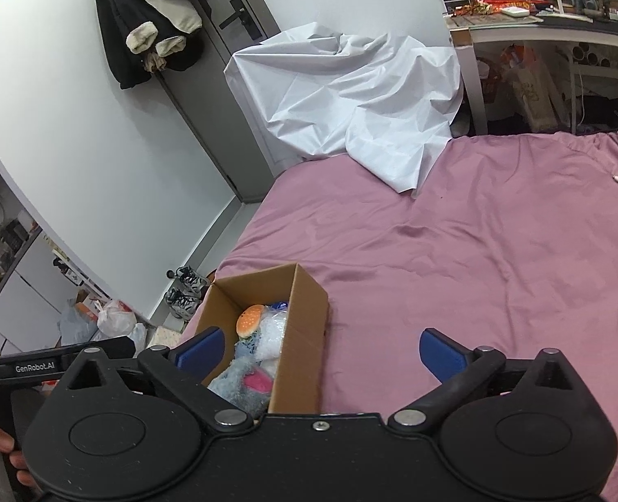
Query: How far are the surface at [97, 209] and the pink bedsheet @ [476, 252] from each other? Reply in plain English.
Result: Around 143.9 centimeters, point to point.
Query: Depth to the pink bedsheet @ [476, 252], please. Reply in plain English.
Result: It's roughly 36.3 centimeters from the lens.
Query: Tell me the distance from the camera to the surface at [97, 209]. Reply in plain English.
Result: Somewhere near 114.5 centimeters.
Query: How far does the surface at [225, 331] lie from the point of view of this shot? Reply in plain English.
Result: 43.5 centimeters, roughly.
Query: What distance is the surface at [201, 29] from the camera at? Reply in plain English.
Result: Looks like 100.8 centimeters.
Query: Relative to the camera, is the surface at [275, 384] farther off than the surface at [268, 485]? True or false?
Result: true
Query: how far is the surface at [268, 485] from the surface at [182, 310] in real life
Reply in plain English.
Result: It's about 137.0 centimeters.
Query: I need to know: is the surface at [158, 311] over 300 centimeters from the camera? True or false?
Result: false
